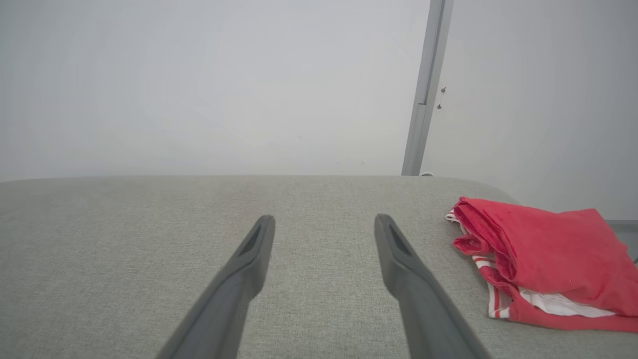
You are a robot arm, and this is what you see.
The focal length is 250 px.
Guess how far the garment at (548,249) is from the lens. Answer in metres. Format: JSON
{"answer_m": 0.232}
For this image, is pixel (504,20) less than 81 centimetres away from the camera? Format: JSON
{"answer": true}
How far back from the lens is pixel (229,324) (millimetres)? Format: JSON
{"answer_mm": 65}
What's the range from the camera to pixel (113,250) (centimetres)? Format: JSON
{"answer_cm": 27.9}
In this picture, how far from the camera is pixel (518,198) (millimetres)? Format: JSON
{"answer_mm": 754}
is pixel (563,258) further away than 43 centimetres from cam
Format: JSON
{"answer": false}
